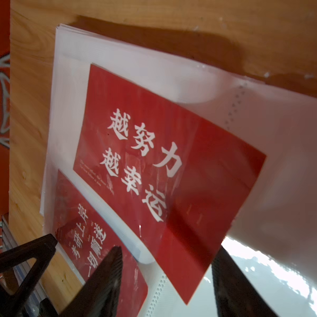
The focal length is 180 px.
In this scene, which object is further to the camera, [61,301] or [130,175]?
[61,301]

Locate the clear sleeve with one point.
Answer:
(194, 88)

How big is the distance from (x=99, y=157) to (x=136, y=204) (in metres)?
0.052

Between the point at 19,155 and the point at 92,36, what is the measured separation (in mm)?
270

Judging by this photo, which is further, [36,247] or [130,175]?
[36,247]

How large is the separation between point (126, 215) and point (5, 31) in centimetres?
37.4

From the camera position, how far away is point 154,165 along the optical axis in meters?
0.121

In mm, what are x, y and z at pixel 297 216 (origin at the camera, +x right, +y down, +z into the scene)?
(75, 29, 92)

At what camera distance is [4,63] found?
0.327 meters

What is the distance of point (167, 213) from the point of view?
0.380 feet

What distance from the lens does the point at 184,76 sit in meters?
0.108

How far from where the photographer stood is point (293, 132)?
0.287 ft

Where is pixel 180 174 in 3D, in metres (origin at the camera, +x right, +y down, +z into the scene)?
(0.014, 0.009, 0.109)

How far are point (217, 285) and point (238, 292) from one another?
26 mm

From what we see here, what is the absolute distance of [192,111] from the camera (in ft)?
0.342

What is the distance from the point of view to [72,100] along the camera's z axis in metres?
0.176

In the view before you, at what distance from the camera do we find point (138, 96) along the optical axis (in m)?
0.124

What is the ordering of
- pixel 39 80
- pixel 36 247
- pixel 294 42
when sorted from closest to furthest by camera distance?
pixel 294 42, pixel 36 247, pixel 39 80
